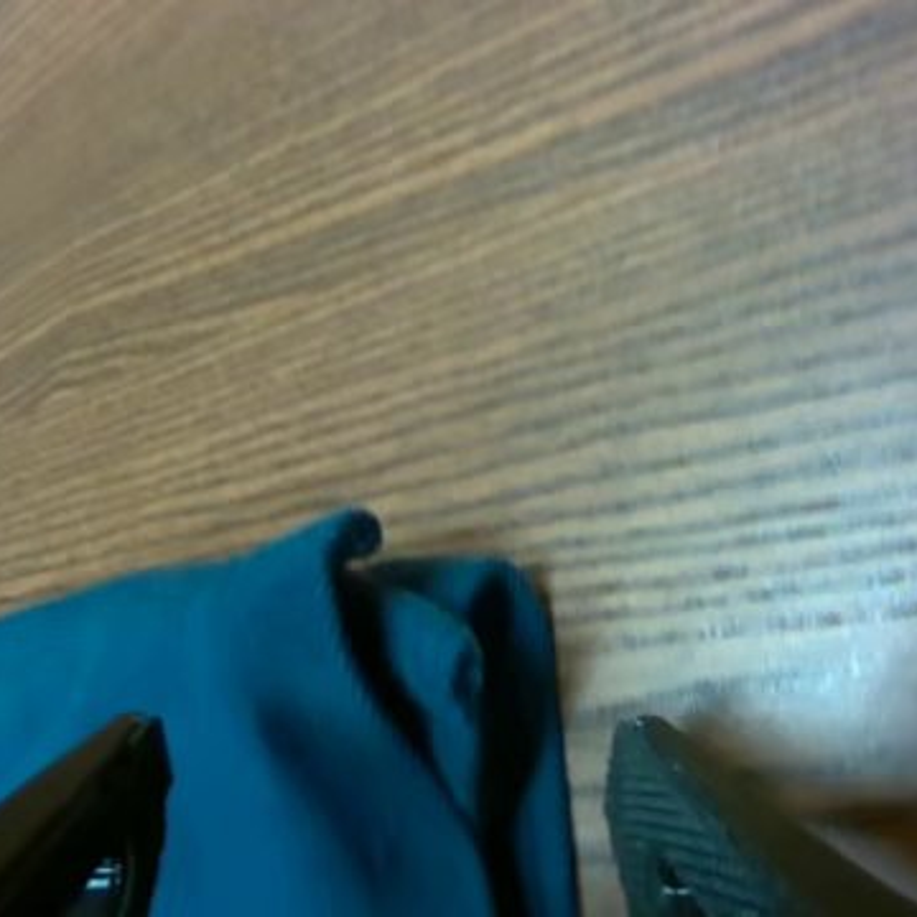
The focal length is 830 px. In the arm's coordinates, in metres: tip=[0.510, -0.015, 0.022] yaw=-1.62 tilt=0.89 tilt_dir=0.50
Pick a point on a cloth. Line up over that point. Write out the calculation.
Cloth: at (345, 678)
Spot straight below the gripper: (485, 749)
Error right in the picture: about -0.021 m
Error up in the picture: about 0.010 m
Picture right, in the arm's axes = (cos(yaw), sin(yaw)) = (cos(-1.62), sin(-1.62)) = (-0.049, -0.999)
Picture up, in the arm's axes = (-sin(yaw), cos(yaw)) = (0.999, -0.049)
Move = error right * picture right + error up * picture up = -0.021 * (-0.049, -0.999) + 0.010 * (0.999, -0.049) = (0.011, 0.020) m
Target = tip + move = (0.510, -0.015) + (0.011, 0.020) = (0.521, 0.005) m
Length of the move = sqrt(0.011^2 + 0.020^2) = 0.023 m
Already lined up (within 0.02 m)? 0.023 >= 0.02, so no
